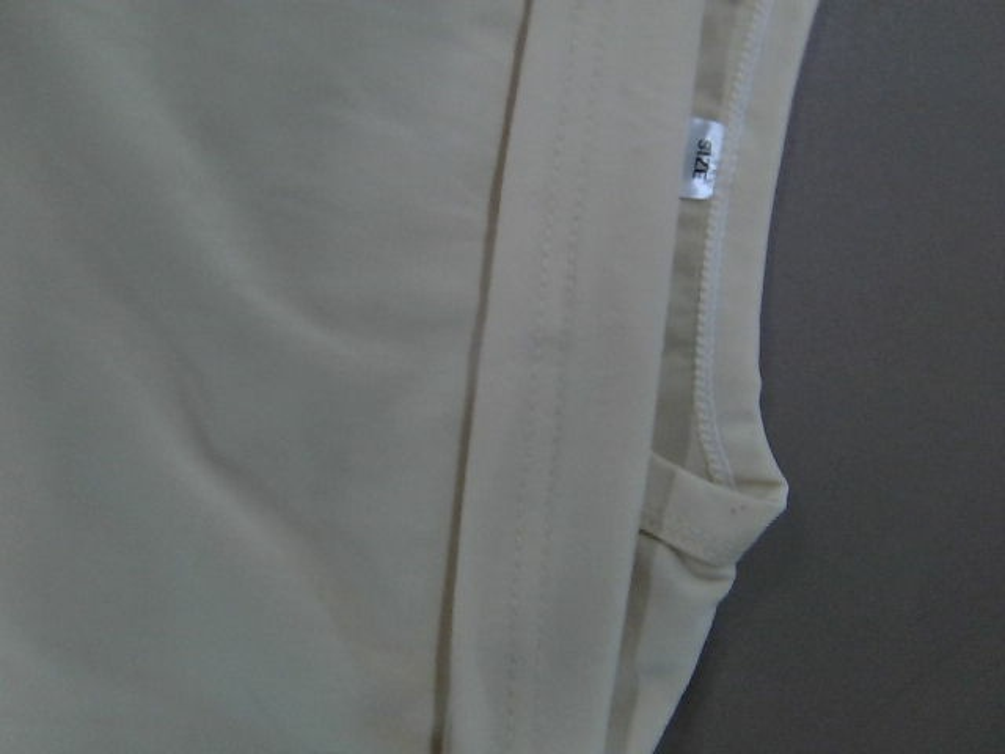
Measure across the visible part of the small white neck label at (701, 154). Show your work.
Actual size: about 2.0 cm
Opposite edges: (694, 199), (708, 120)
Size in the image = sqrt((708 - 694)^2 + (199 - 120)^2) = 80 px
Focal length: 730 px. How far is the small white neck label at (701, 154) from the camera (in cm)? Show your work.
Distance from the camera = focal length * actual size / size in the image = 730 * 2.0 / 80 = 18.2 cm
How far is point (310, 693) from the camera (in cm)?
16.7
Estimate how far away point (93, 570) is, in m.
0.164
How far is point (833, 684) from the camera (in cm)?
18.3
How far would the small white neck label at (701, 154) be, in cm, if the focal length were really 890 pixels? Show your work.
Distance from the camera = focal length * actual size / size in the image = 890 * 2.0 / 80 = 22.2 cm
